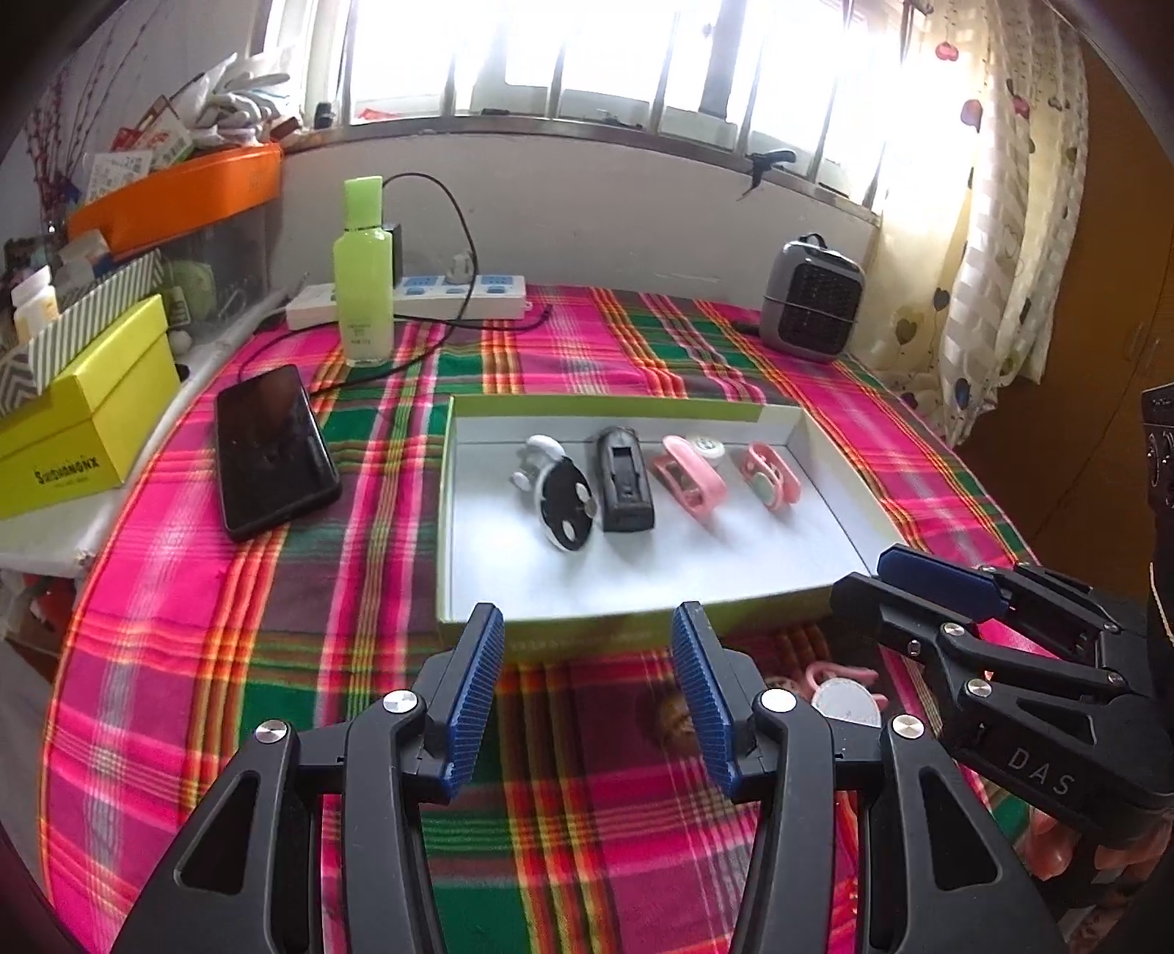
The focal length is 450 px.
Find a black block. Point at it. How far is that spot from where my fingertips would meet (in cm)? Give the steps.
Where the fingertips would meet: at (585, 616), depth ~ 13.1 cm
Black block: at (624, 481), depth ~ 23.3 cm
Forward = object depth - fingertip depth = 23.3 - 13.1 = 10.2 cm
Right of the fingertips ~ 2.0 cm
Down from the fingertips ~ -4.4 cm
Distance = sqrt(forward**2 + right**2 + down**2) = sqrt(10.2**2 + 2.0**2 + (-4.4)**2) = 11.3 cm
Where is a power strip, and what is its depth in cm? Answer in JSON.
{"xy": [456, 294], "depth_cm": 39.9}
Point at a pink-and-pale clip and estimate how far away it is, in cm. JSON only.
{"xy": [767, 478], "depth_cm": 26.3}
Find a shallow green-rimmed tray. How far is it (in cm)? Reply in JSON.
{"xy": [624, 632], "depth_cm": 16.9}
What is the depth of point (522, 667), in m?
0.174
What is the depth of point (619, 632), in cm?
16.8
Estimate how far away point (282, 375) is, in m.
0.279
